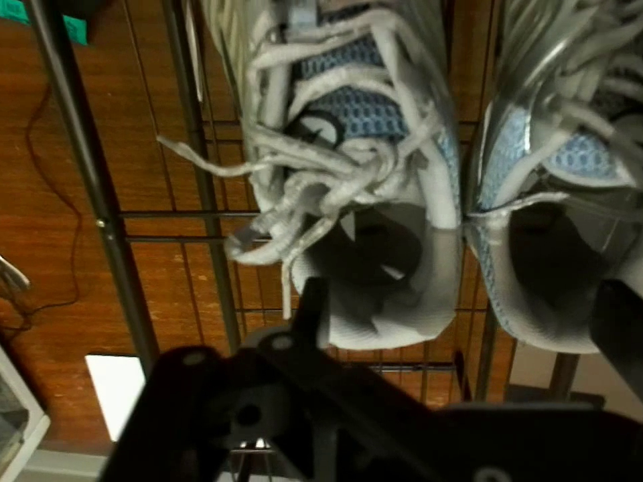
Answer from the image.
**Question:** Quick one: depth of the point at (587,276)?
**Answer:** Close to 21.3 cm.

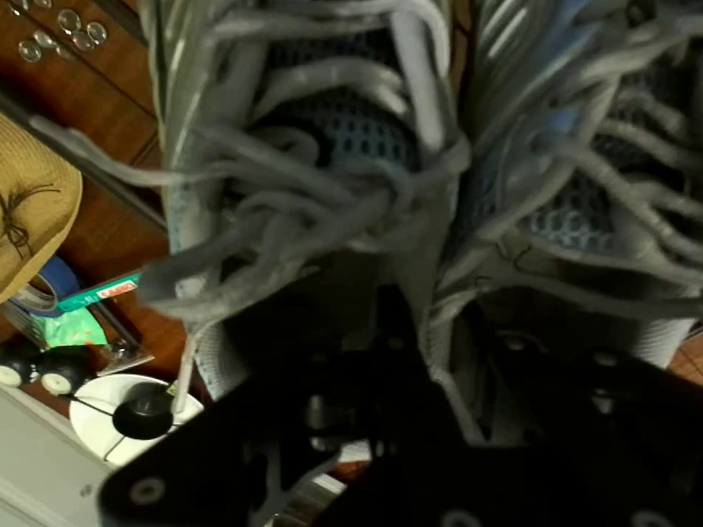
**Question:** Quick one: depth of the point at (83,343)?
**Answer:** Close to 69.0 cm.

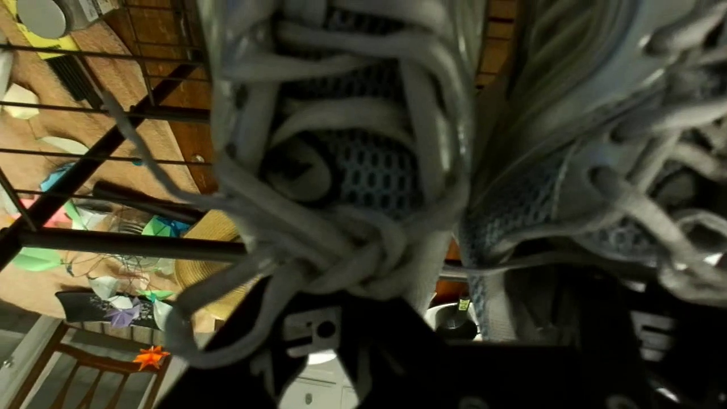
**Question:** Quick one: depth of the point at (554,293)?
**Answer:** Close to 12.9 cm.

